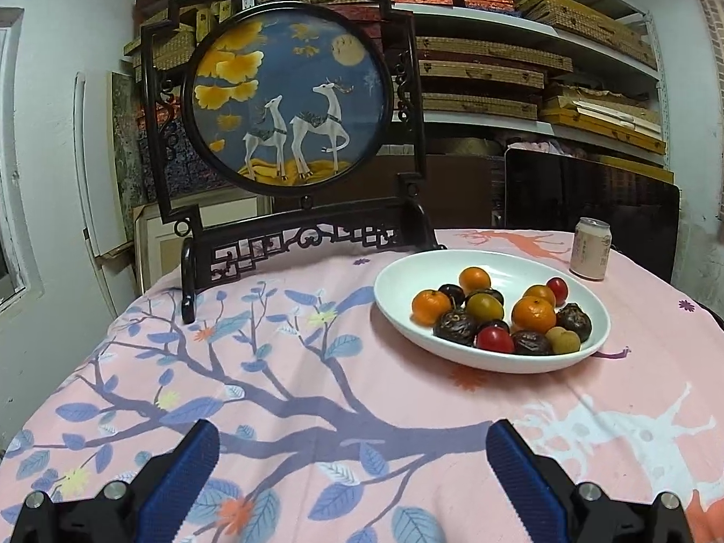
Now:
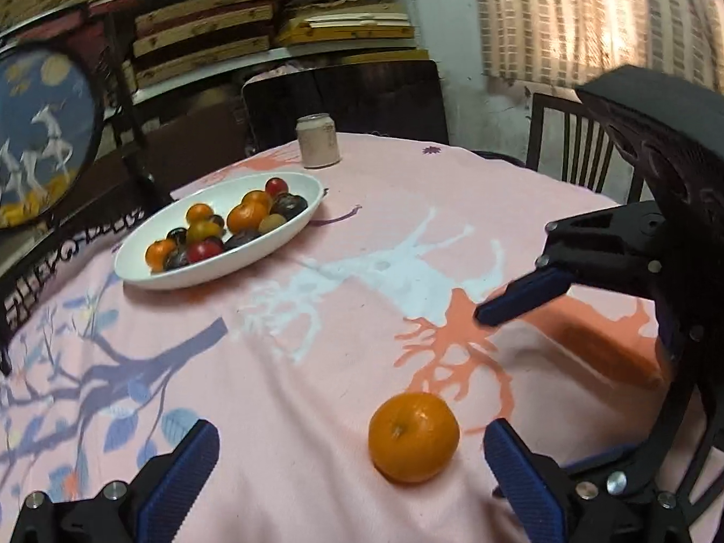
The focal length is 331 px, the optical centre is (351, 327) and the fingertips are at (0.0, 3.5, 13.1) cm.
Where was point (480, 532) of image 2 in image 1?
out of view
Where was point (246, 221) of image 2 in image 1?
[535, 321]
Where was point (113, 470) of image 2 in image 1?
[312, 541]
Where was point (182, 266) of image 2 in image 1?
[465, 341]
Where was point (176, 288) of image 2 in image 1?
[444, 359]
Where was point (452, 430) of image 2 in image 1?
out of view
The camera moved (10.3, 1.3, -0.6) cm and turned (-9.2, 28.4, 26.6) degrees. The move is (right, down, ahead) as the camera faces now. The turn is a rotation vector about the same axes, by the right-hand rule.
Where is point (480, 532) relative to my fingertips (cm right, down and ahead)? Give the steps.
Match in image 1: out of view, so can't triangulate
Estimated depth ≈ 11.6 cm
Right of the camera ≈ 5.6 cm
Down from the camera ≈ 8.9 cm
From the fingertips = (right, down, depth) - fingertips = (5.6, 8.9, 11.6) - (0.0, 3.5, 13.1) = (5.6, 5.4, -1.5) cm
If I closed now, would that point be between the fingertips? no
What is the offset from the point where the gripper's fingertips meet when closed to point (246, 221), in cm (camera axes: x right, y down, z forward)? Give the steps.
Match in image 1: (535, 321)
Lens distortion: too large to triangulate
Estimated depth ≈ 31.1 cm
Right of the camera ≈ -10.6 cm
Down from the camera ≈ -10.7 cm
From the fingertips = (right, down, depth) - fingertips = (-10.6, -10.7, 31.1) - (0.0, 3.5, 13.1) = (-10.6, -14.2, 18.0) cm
If I closed now, would that point be between the fingertips? no
